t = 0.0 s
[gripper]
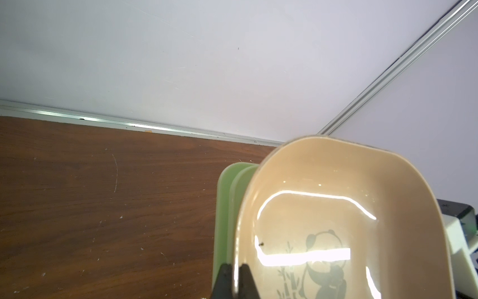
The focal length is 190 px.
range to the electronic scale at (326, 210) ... 0.145m
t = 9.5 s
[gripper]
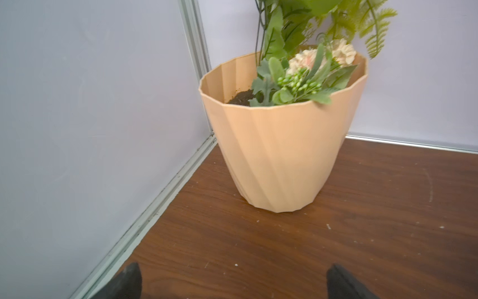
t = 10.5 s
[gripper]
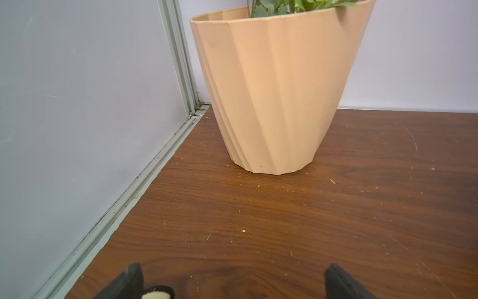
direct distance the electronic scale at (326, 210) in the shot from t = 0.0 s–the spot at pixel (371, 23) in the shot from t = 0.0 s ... 0.493m
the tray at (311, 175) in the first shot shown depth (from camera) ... 0.141m
